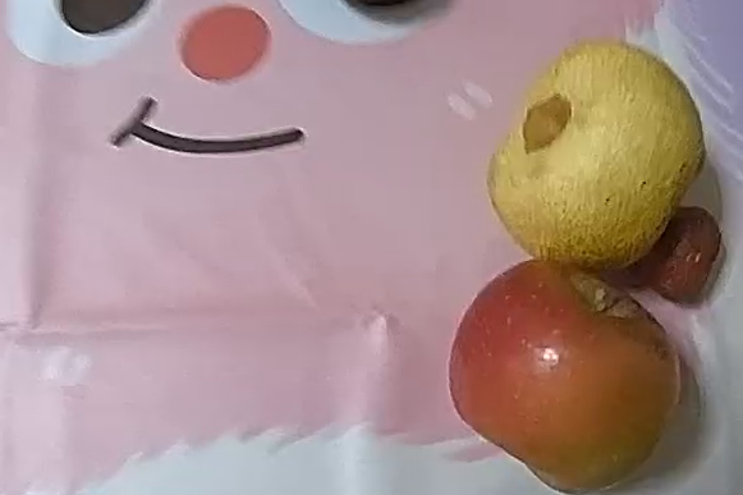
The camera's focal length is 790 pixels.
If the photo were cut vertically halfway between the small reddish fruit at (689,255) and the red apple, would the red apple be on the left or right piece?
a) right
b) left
b
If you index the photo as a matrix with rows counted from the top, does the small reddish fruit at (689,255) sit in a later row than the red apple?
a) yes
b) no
b
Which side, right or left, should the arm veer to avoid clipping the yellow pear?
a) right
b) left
b
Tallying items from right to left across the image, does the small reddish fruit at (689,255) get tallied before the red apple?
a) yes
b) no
a
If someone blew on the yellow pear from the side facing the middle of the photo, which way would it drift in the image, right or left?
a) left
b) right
b
